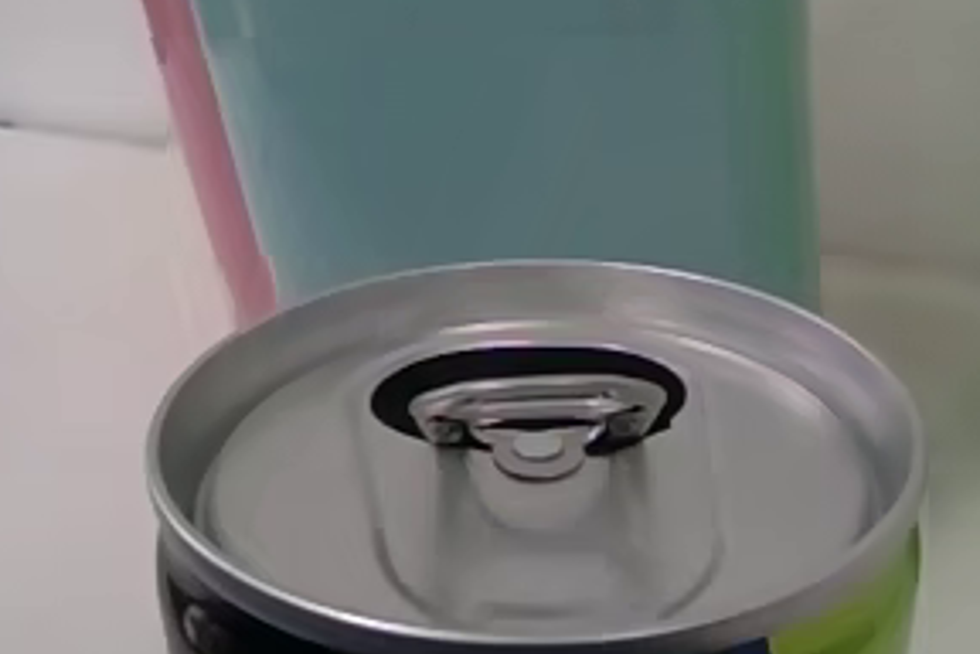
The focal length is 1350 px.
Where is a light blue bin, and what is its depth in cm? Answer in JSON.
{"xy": [617, 25], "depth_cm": 28.1}
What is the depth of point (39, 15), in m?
0.91
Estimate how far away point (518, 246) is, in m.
0.30
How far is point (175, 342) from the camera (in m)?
0.61
